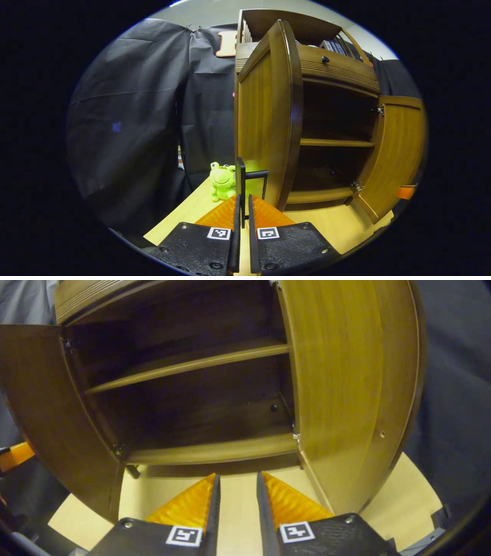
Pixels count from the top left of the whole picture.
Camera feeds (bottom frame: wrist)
1. Give me the depth of pixel (106, 310). Answer in millimeters.
Approx. 155 mm.
2. Assess if pixel (148, 320) is at a larger distance from the camera than pixel (112, 281). Answer yes or no.
Yes.
3. closer to camera: pixel (96, 358) or pixel (177, 504)?
Pixel (177, 504).
4. Depth-wise, which is further back, pixel (155, 525) or pixel (163, 310)?
Pixel (163, 310).
5. Based on this photo, what's the distance between pixel (96, 358) and pixel (177, 504) in millimeters?
Approx. 261 mm.
6. I'm wondering how far pixel (112, 281) is from pixel (155, 525). Answer in millimeters.
Approx. 233 mm.
7. Next, the distance between pixel (106, 310) and pixel (163, 310). Answer in millimeters.
Approx. 139 mm.
